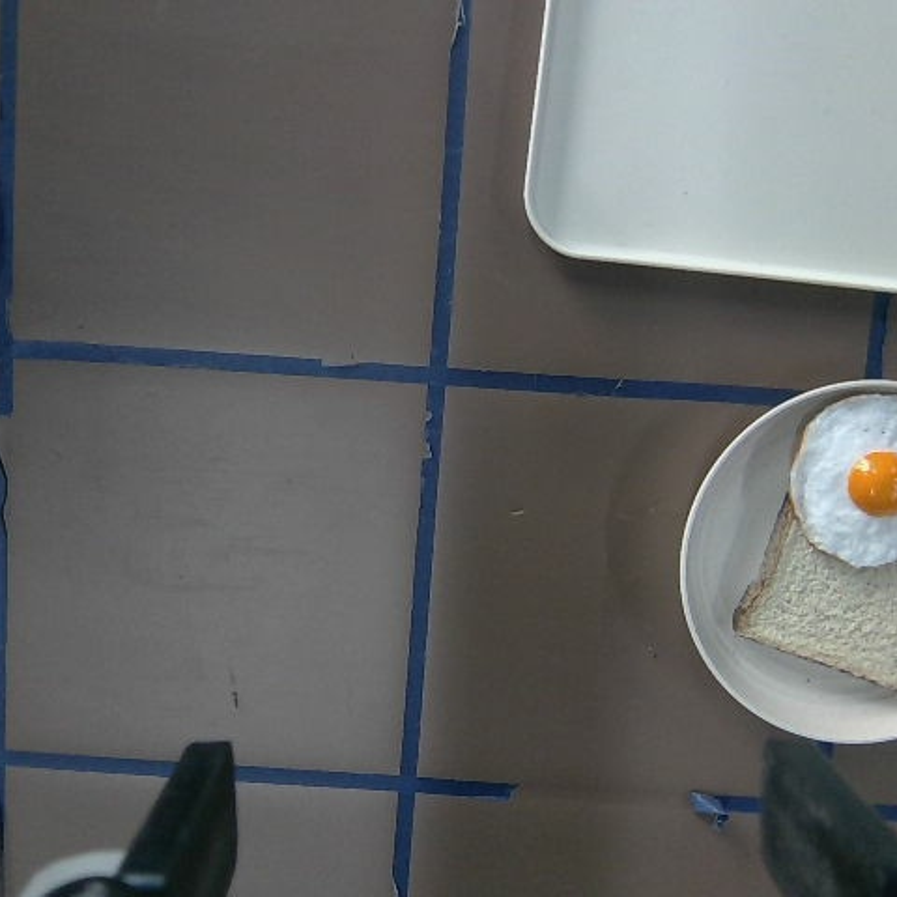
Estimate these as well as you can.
<question>Give the bread's coordinates in the camera frame, in cm, with axes x right, y down, z forward.</question>
<answer>(23.9, 9.5, 47.1)</answer>
<question>What translation, in cm, carries the fingertip point onto the fried egg? Express it along the camera axes: x right, y down, z forward.</question>
<answer>(22.2, -4.7, 28.8)</answer>
